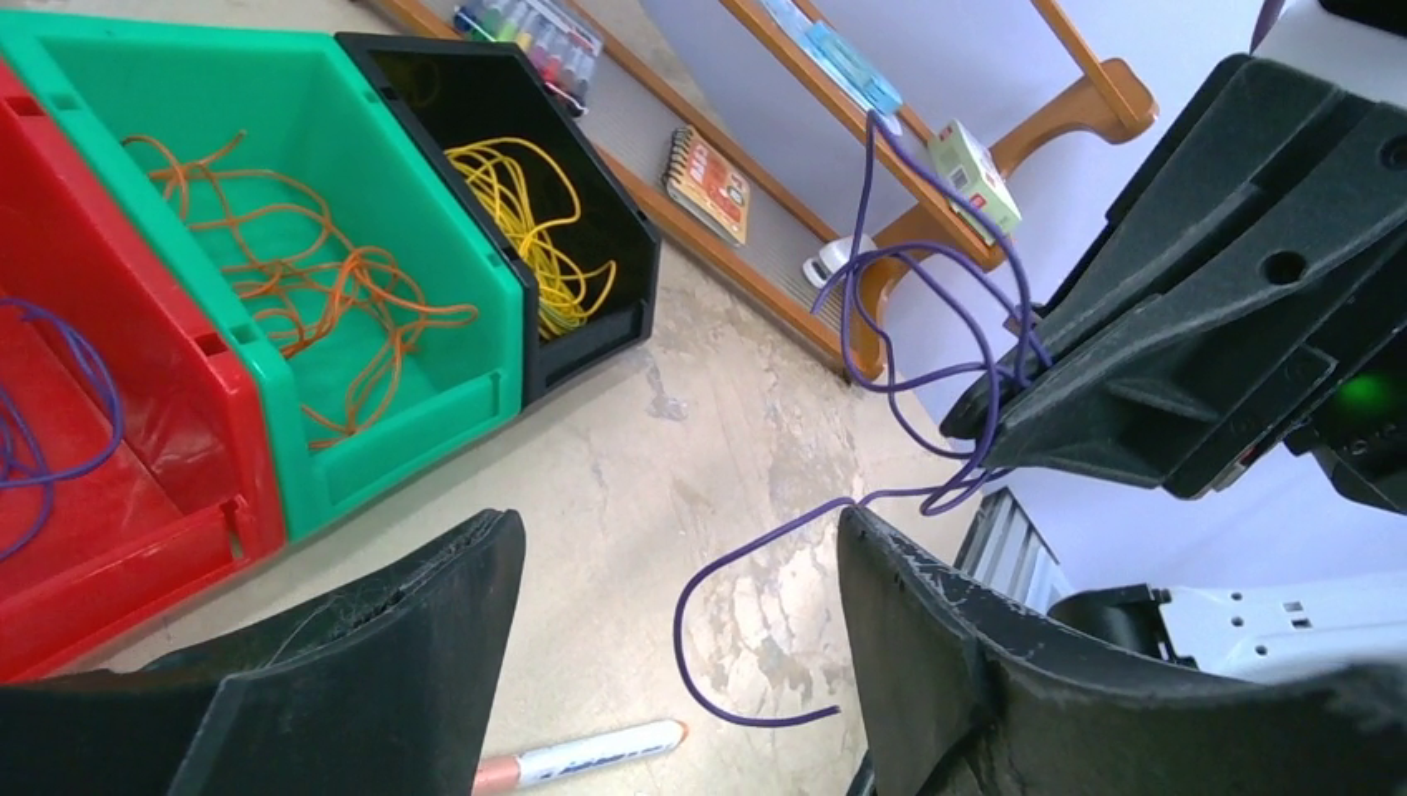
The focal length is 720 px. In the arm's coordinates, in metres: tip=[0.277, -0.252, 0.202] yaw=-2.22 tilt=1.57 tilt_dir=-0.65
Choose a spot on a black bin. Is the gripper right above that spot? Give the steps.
Black bin: pixel (462, 90)
Spot straight below the gripper: (355, 745)
Error right in the image ≈ -0.072 m, ignoring height (the point only appears right of the landing spot because of the viewpoint)
Error up in the image ≈ 0.310 m
Image right, in the arm's axes = (cos(yaw), sin(yaw)) = (cos(-2.22), sin(-2.22)) = (-0.605, -0.797)
Image up, in the arm's axes = (-sin(yaw), cos(yaw)) = (0.797, -0.605)
Move = error right × image right + error up × image up = -0.072 × (-0.605, -0.797) + 0.310 × (0.797, -0.605) = (0.291, -0.130) m
New position = tip + move = (0.277, -0.252) + (0.291, -0.130) = (0.568, -0.382) m
Distance to move = √(0.291² + (-0.130)²) = 0.319 m
Lined up (within 0.02 m)? 0.319 ≥ 0.02, so no
